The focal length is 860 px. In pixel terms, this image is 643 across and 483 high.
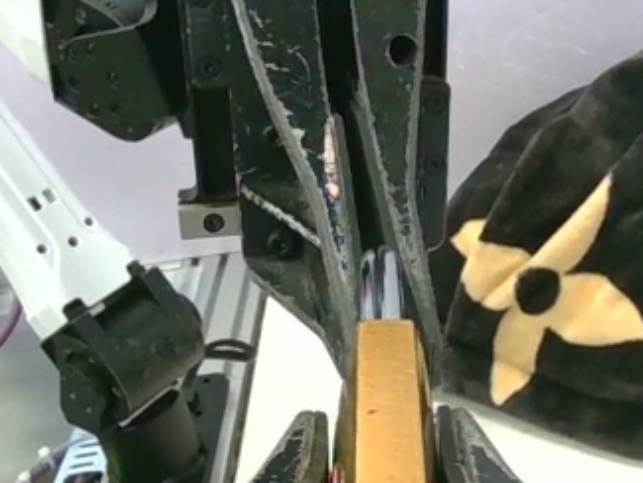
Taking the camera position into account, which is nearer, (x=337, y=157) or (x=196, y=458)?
(x=337, y=157)

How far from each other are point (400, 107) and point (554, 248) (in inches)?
13.47

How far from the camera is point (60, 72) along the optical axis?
36.4 cm

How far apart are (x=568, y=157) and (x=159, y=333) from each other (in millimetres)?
275

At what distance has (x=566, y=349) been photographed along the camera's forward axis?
0.52 m

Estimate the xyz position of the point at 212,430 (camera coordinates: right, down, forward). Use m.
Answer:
(-0.079, 0.139, 0.625)

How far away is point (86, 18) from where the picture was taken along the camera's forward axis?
348mm

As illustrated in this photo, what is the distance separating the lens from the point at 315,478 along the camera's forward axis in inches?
4.17

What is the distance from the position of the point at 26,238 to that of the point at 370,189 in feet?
1.14

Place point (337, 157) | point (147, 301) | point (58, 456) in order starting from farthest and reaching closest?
point (58, 456), point (147, 301), point (337, 157)

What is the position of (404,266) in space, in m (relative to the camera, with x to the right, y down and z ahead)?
(0.018, 0.006, 0.186)

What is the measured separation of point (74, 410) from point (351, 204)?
1.260 feet

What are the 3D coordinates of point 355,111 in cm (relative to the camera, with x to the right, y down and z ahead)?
(0.9, -3.1, 20.8)

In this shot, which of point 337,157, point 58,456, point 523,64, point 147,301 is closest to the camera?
point 337,157

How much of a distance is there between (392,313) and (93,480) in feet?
1.60

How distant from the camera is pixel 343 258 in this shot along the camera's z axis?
0.19m

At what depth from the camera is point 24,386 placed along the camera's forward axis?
73.4 cm

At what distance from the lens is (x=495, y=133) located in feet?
2.64

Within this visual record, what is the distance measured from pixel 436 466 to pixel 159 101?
0.25 m

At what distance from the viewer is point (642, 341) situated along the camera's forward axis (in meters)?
0.48

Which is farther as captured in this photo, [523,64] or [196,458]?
[523,64]

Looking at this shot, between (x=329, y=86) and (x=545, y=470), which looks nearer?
(x=329, y=86)

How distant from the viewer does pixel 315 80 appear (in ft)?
0.68
